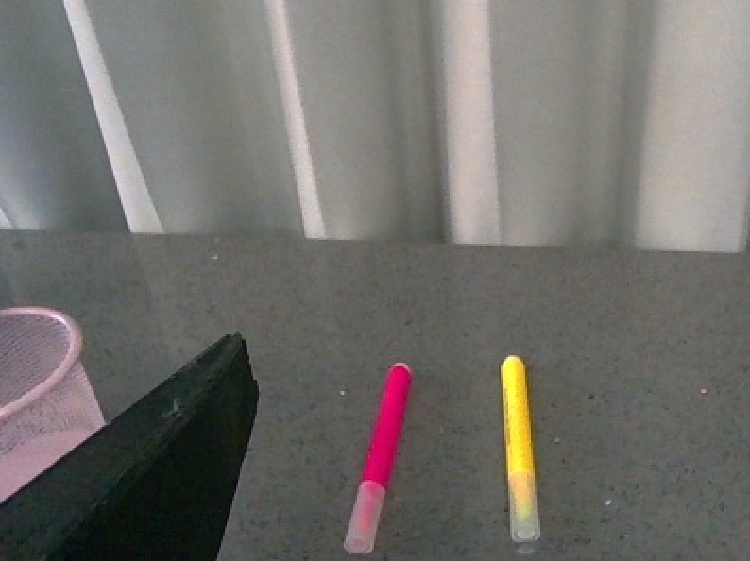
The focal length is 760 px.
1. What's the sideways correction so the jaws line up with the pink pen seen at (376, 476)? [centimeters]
7 centimeters left.
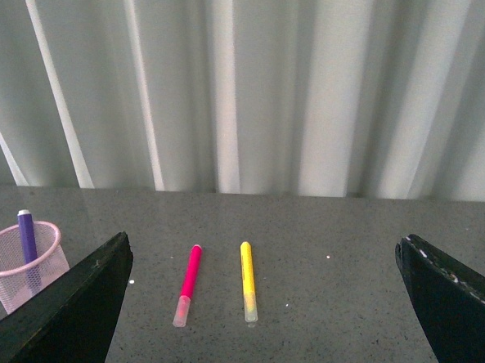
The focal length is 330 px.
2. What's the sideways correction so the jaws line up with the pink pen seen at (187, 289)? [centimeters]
7 centimeters left.
